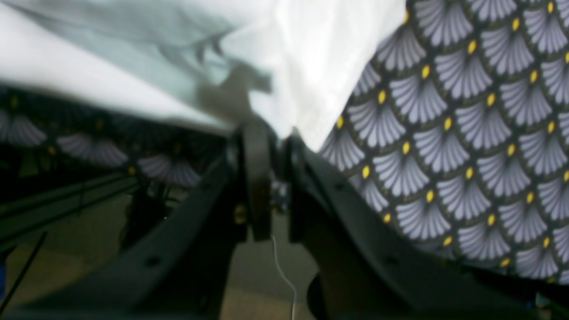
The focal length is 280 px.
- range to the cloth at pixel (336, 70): 12.8 centimetres.
